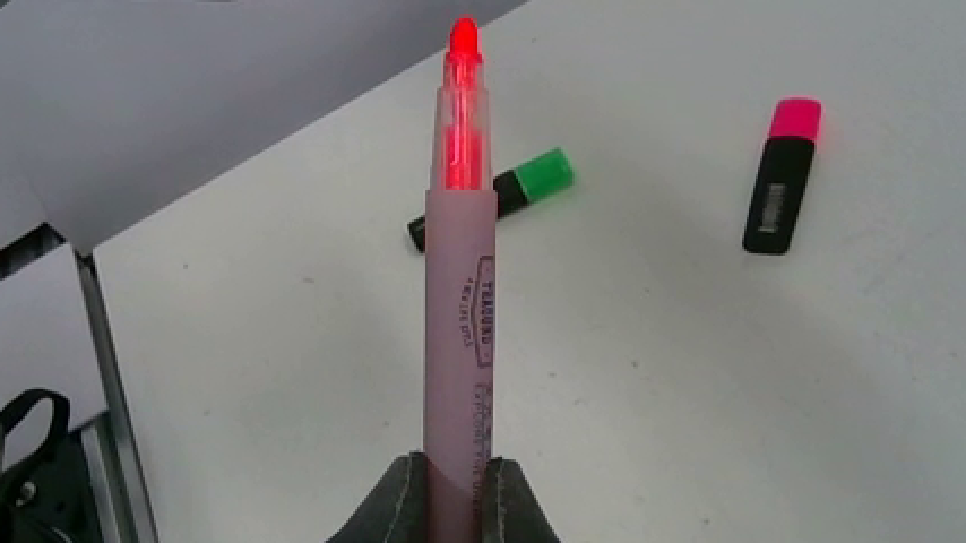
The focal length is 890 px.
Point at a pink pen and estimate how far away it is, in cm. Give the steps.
Pixel: (462, 195)
Opposite edges: (427, 350), (492, 351)
Size in the image = sqrt((492 - 427)^2 + (351 - 350)^2) = 65 px
Real size: about 1.0 cm
Distance = focal length * real size / size in the image = 890 * 1.0 / 65 = 13.7 cm
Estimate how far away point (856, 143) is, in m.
0.490
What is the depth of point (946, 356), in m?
0.401
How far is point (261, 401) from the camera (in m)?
0.513
